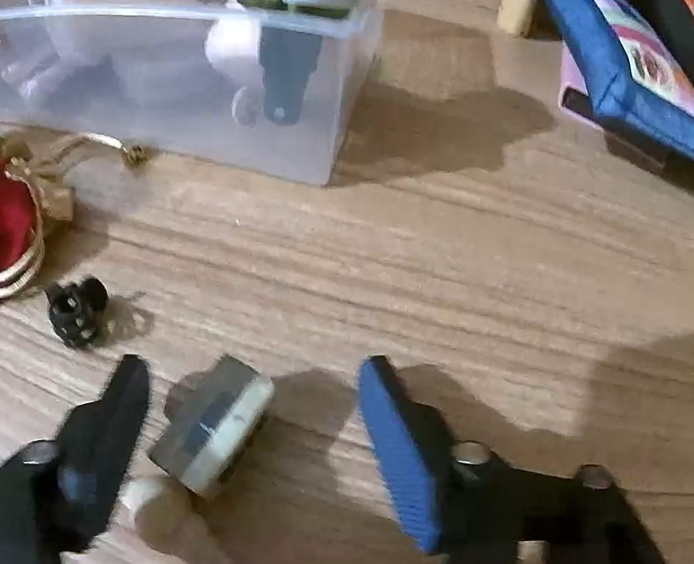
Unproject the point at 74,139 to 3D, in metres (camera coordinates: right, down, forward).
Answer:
(-0.132, -0.071, 0.183)

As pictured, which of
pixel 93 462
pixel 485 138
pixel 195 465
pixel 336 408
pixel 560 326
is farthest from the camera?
pixel 485 138

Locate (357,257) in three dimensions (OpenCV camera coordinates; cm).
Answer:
(0.4, -0.9, 16.3)

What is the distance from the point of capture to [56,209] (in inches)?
5.63

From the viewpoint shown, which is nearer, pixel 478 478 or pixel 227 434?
pixel 478 478

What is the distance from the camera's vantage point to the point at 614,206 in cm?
20.1

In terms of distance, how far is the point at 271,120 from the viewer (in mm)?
157

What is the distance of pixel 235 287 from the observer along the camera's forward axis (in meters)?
0.149

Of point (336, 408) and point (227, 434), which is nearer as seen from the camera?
point (227, 434)

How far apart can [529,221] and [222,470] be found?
0.157 m

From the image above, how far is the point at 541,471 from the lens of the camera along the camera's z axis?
12.5 centimetres

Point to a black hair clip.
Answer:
(76, 310)

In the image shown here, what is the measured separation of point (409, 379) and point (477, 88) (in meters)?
0.188

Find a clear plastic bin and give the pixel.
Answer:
[332,93]

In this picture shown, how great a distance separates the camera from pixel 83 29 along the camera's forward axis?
5.07 inches

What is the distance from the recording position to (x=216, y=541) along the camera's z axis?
0.336ft

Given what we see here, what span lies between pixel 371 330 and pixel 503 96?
7.08 inches

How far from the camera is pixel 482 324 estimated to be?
15.3 cm

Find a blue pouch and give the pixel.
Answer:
(636, 64)

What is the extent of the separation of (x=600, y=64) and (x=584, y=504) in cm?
20.7
